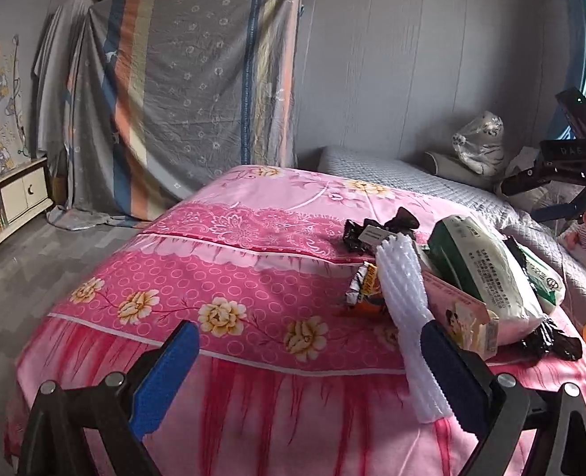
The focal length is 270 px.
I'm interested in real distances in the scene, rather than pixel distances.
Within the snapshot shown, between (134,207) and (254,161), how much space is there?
88.1 cm

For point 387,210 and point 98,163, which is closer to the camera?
point 387,210

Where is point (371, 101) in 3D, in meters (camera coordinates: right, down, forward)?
(0.566, -1.018, 1.790)

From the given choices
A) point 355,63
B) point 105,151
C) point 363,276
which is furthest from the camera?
point 355,63

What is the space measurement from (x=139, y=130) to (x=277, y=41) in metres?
0.968

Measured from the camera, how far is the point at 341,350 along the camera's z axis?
0.741ft

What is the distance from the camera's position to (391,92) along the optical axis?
1740mm

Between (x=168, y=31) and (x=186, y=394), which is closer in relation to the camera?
(x=186, y=394)

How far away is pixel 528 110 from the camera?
1.602 metres

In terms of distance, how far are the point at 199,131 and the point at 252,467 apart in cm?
159.4

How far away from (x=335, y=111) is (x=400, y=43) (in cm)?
77.5

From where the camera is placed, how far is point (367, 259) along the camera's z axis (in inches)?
14.62

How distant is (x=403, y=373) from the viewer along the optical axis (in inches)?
8.00

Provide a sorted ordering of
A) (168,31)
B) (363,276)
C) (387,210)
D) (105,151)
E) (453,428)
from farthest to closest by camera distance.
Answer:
(105,151) > (168,31) > (387,210) > (363,276) > (453,428)

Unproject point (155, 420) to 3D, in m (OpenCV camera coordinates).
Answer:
(-0.048, 0.061, 0.068)

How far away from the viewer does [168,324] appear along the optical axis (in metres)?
0.228

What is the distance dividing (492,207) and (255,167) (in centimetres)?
132.2

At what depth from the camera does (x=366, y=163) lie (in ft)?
5.170

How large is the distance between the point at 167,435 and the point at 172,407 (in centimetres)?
2.3

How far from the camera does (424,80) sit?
1.664m

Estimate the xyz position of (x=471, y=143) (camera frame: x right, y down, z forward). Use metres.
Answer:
(1.304, -0.712, 1.625)

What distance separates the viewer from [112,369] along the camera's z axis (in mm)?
174

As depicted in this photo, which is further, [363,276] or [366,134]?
[366,134]
